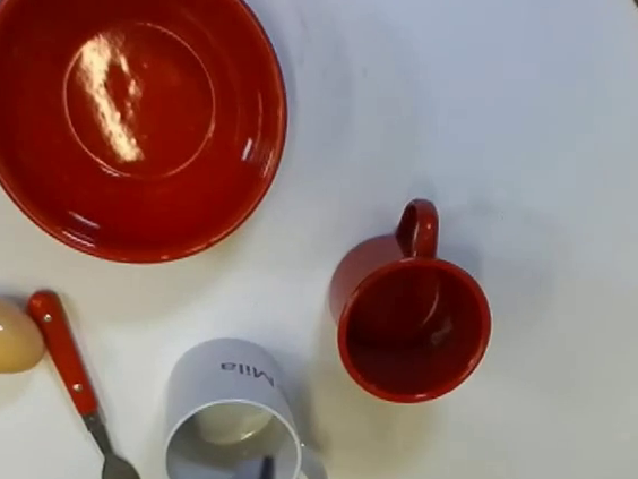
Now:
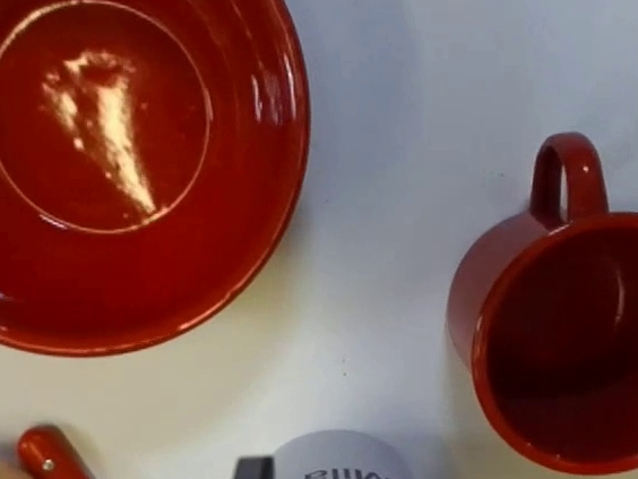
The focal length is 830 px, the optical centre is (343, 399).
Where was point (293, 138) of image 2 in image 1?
[268, 164]
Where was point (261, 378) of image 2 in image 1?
[202, 294]
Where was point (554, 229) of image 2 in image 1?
[405, 258]
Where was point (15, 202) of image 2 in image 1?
[70, 141]
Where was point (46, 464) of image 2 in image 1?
[46, 317]
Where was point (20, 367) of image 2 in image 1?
[42, 247]
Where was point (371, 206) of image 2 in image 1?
[300, 205]
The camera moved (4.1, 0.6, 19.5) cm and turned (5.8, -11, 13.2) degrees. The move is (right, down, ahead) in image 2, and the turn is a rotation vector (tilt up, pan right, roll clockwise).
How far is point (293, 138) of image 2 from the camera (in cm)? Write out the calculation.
Same point in image 1: (268, 164)
Lens distortion: small
With the camera's turn undone = (268, 164) rotated by (-5.8, 11, -13.2) degrees = (386, 257)
Parallax in y = 257 − 138 = 119 px
Pixels from centre = 257 − 399 = -142 px
Depth = (focal length × move down − pixels from centre × move ahead) ÷ parallax = (830 × 0.6 − (-142) × 19.5) ÷ 119 = (498 − (-2769)) ÷ 119 = 3267 ÷ 119 = 27.5 cm
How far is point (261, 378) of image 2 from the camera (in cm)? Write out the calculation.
Same point in image 1: (202, 294)
Lens distortion: small
With the camera's turn undone = (202, 294) rotated by (-5.8, 11, -13.2) degrees = (352, 395)
Parallax in x = 352 − 261 = 91 px
Pixels from centre = 352 − 343 = 9 px
Depth = (focal length × move right − pixels from centre × move ahead) ÷ parallax = (830 × 4.1 − 9 × 19.5) ÷ 91 = (3403 − 175.5) ÷ 91 = 3227.5 ÷ 91 = 35.5 cm
